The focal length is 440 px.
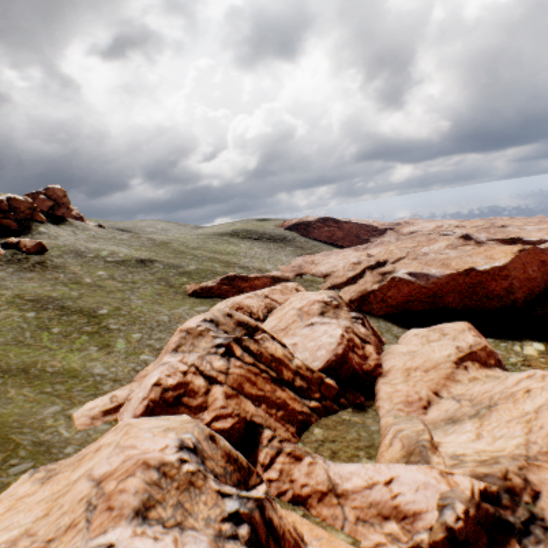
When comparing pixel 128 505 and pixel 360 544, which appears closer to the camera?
pixel 128 505

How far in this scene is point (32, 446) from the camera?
27.3 m

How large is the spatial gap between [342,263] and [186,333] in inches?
1847

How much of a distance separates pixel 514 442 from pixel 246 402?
1749 cm

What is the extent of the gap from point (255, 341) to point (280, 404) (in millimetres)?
5209

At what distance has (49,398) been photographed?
3243 centimetres

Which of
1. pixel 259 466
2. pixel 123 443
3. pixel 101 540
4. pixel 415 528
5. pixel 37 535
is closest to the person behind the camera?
pixel 101 540

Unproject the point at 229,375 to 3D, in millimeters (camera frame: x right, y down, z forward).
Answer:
(-3190, 7048, 31522)

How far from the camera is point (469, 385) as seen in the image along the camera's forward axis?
39.2 m

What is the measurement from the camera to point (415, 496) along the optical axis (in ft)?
83.1

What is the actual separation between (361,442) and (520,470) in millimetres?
9704

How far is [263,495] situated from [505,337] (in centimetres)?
4509

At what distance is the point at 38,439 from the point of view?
27990 millimetres

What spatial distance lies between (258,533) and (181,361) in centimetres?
1551

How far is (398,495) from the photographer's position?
84.0 ft

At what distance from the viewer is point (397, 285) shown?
59184 mm

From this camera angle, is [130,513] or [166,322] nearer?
[130,513]

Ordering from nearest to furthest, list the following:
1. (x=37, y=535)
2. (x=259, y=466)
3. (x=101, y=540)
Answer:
1. (x=101, y=540)
2. (x=37, y=535)
3. (x=259, y=466)

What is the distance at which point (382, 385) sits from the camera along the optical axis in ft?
129

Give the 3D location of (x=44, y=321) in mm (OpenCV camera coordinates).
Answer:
(-23945, 4765, 45426)

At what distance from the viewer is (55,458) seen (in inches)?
1053

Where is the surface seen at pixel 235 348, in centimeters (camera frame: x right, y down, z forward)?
(-300, 550, 3356)
